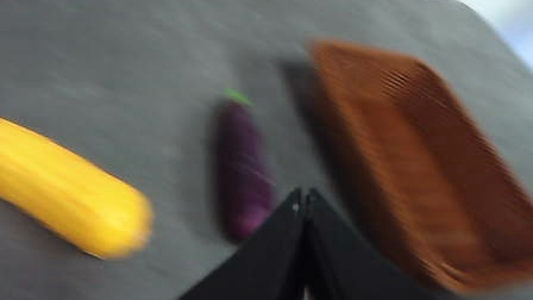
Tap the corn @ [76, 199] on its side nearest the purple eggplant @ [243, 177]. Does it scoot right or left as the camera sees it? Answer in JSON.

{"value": "left"}

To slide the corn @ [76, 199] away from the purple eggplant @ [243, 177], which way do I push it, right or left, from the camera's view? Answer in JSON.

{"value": "left"}

